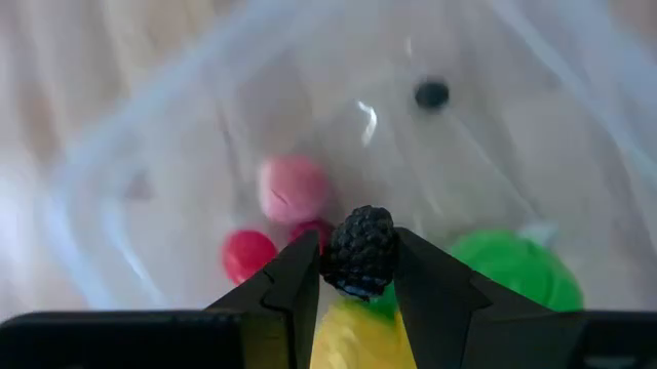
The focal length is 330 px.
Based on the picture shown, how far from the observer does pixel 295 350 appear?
64 mm

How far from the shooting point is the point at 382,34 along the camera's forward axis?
16.7 cm

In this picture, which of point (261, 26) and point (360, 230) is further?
point (261, 26)

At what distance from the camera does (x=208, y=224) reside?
16.9 cm

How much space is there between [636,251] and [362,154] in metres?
0.135

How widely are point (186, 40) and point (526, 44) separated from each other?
0.173m

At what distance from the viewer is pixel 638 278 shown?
15.1 cm

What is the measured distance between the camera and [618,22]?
0.158 meters

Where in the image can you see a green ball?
(515,270)

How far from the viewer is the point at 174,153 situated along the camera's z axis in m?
0.173

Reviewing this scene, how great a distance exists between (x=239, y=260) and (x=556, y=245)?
0.147 m

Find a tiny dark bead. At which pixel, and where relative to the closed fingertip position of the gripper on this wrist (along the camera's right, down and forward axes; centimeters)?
[432, 94], offset (3.9, -6.5, 5.2)

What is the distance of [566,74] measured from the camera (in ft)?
0.521

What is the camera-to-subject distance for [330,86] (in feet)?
0.551

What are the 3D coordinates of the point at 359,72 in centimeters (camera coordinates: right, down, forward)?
(1.4, -5.8, 16.7)

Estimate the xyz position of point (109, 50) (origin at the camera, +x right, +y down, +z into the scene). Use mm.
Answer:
(-121, -75, 179)

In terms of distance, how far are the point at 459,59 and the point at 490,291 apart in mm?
133

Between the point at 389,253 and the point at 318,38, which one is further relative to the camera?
the point at 318,38

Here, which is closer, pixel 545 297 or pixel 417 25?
pixel 545 297
